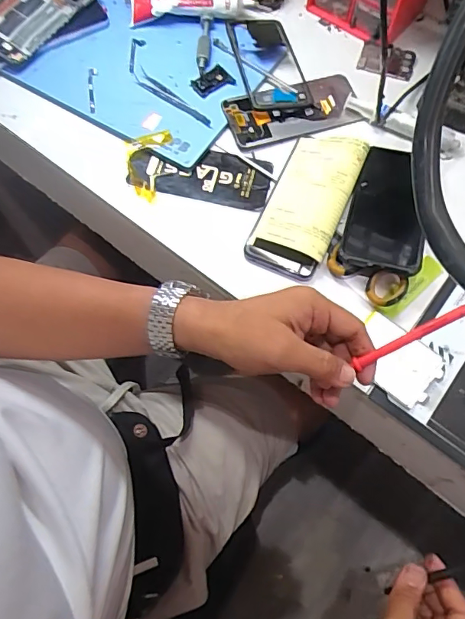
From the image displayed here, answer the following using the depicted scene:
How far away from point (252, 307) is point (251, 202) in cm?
18.1

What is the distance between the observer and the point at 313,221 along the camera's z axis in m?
0.474

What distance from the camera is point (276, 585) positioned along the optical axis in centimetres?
103.8

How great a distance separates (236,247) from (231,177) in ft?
0.262

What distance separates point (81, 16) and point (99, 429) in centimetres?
52.7

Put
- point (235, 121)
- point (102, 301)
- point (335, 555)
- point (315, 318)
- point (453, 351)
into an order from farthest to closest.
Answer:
point (335, 555) > point (235, 121) > point (453, 351) > point (102, 301) > point (315, 318)

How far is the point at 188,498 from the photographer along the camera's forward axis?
542 mm

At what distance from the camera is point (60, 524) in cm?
33.3

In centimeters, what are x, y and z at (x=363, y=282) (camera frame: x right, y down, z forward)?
(13.2, -2.7, 47.9)

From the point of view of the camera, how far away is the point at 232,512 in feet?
1.911

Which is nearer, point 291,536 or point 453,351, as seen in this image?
point 453,351

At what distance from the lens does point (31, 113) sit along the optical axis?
57.8cm

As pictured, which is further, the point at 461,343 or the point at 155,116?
the point at 155,116

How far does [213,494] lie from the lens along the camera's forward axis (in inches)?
22.40

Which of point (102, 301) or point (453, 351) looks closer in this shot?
point (102, 301)

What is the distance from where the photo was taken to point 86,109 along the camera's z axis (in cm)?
57.0

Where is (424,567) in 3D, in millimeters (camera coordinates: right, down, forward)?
(162, 218, 403)

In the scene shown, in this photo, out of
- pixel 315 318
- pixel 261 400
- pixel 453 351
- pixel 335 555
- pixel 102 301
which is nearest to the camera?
pixel 315 318

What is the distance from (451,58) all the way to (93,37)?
50.9 centimetres

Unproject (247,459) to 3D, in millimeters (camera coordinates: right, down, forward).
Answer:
(19, 188, 595)

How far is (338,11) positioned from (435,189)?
46.9 centimetres

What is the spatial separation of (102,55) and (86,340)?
1.371 ft

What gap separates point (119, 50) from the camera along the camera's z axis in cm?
62.3
